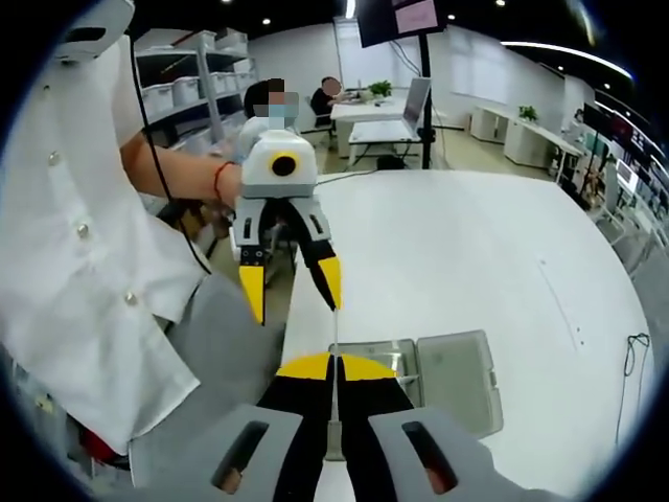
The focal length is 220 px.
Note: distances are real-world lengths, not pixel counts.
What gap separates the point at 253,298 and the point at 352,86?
16.396ft

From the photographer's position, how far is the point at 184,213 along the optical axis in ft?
4.671

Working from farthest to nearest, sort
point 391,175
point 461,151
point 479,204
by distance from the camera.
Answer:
1. point 461,151
2. point 391,175
3. point 479,204

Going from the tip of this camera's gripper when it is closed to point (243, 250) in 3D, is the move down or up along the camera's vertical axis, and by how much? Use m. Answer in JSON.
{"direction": "up", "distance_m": 0.067}

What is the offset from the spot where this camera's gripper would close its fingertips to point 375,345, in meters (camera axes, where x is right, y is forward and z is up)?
(0.050, 0.150, -0.058)

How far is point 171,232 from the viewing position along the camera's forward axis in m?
0.241

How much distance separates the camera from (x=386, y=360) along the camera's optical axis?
11.55 inches

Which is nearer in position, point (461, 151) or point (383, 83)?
point (383, 83)

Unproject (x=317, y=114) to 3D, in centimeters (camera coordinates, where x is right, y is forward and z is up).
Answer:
(-27.7, 291.6, 218.8)

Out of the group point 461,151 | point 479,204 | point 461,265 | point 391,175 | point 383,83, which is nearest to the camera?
point 461,265

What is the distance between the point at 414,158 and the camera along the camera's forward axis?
201.3 centimetres

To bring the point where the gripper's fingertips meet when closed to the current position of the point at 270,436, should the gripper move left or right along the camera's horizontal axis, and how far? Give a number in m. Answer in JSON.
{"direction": "left", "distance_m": 0.022}

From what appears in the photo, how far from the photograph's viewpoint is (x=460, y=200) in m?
0.563

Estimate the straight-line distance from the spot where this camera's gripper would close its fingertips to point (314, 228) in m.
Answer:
0.131

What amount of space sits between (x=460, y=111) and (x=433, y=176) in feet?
14.958

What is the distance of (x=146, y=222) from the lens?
0.614 feet

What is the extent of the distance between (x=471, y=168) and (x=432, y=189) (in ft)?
7.975

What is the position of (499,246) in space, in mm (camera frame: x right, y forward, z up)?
(387, 418, 23)

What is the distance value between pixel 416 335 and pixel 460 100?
514.2 centimetres

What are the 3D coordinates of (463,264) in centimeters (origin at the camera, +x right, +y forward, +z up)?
(26.4, 40.1, -1.7)

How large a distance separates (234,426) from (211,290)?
0.823 feet

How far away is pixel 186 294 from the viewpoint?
22.3cm

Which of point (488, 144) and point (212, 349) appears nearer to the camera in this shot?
point (212, 349)

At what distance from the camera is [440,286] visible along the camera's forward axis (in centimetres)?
37.4

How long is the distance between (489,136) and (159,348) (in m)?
5.131

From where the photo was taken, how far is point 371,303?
0.369m

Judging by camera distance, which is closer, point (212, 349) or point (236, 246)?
point (236, 246)
